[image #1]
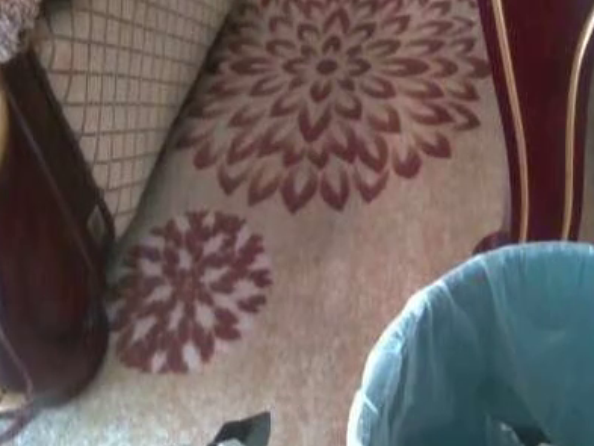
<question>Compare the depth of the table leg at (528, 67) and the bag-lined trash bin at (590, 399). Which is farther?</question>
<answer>That would be the table leg.</answer>
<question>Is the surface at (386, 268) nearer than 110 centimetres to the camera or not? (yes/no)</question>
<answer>yes</answer>
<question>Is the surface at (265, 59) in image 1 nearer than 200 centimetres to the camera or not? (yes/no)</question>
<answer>yes</answer>
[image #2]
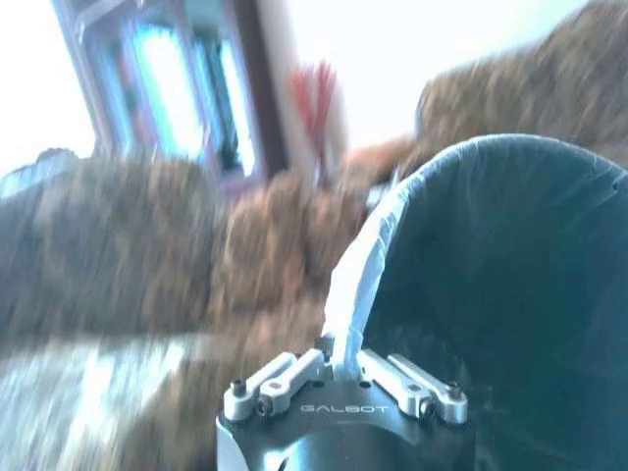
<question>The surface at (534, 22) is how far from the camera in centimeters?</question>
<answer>Estimated at 205.3 centimetres.</answer>
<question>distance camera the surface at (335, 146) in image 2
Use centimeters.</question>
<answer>Roughly 264.0 centimetres.</answer>
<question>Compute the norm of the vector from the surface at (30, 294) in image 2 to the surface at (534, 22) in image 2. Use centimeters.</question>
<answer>Roughly 269.3 centimetres.</answer>
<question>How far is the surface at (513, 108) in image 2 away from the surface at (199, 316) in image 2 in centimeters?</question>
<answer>~193.9 centimetres</answer>
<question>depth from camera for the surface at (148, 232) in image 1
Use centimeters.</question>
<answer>Maybe 81.9 centimetres.</answer>
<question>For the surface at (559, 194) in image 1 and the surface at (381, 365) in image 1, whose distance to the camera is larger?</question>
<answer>The surface at (559, 194) in image 1 is further.</answer>
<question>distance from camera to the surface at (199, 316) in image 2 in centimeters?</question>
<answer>Around 122.0 centimetres.</answer>
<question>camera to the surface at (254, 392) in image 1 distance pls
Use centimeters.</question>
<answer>That's 63.0 centimetres.</answer>
